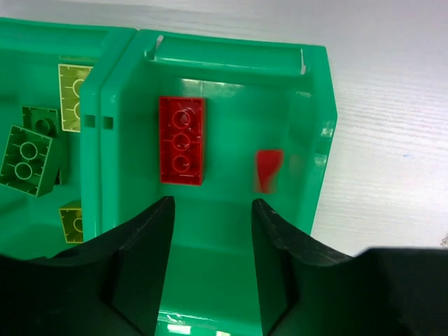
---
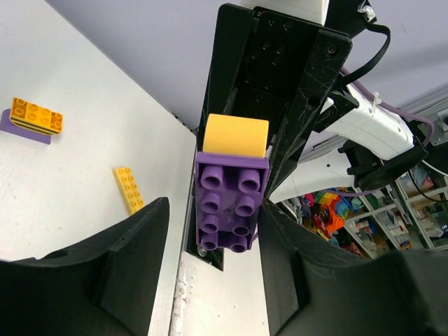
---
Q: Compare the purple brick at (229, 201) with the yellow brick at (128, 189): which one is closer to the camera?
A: The purple brick
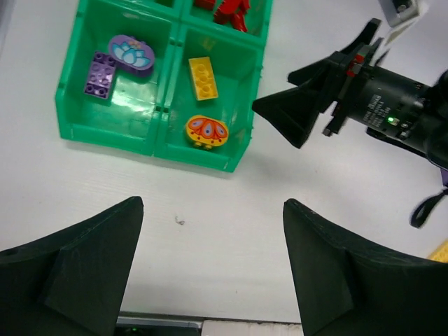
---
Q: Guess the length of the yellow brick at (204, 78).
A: 6.4 centimeters
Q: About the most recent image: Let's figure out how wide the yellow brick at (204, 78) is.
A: 3.4 centimeters
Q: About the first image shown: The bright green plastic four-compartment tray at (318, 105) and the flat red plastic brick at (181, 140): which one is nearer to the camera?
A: The bright green plastic four-compartment tray
